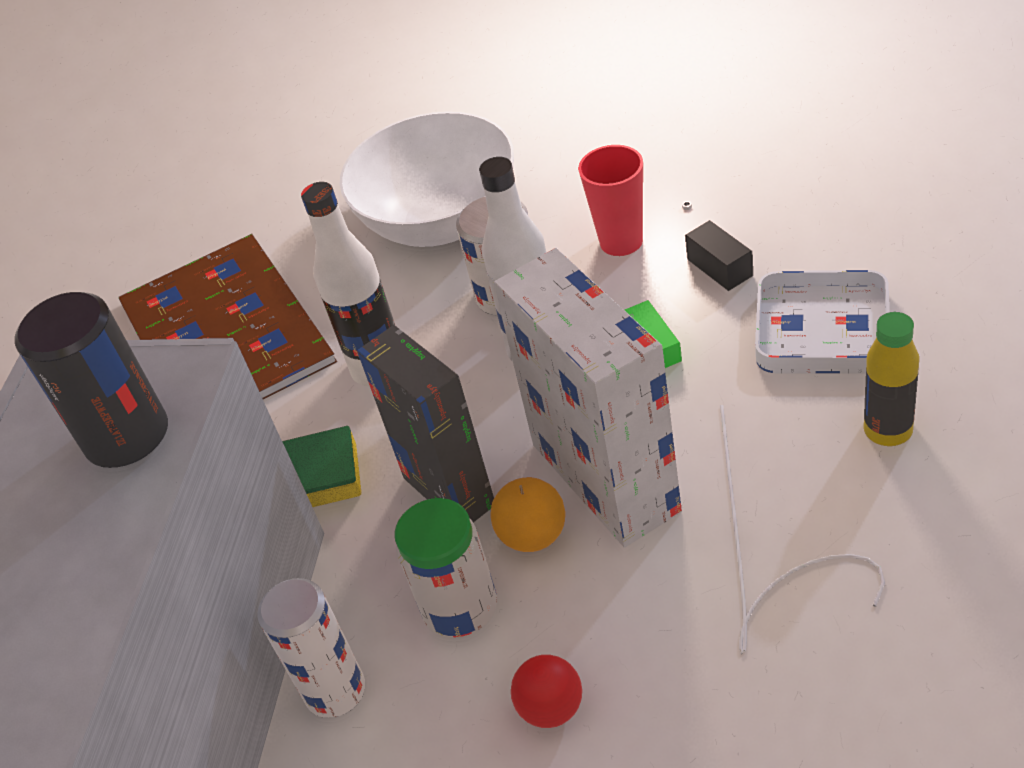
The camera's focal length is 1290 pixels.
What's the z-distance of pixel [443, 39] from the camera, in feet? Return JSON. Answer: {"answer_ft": 6}
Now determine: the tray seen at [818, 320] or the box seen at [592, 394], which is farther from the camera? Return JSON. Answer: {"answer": "tray"}
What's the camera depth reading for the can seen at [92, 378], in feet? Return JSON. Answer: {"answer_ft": 3}
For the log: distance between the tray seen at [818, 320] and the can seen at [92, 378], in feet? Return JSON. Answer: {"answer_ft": 2}
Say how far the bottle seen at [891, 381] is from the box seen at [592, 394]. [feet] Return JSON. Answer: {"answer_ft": 1}
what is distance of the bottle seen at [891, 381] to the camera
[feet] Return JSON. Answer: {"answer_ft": 4}
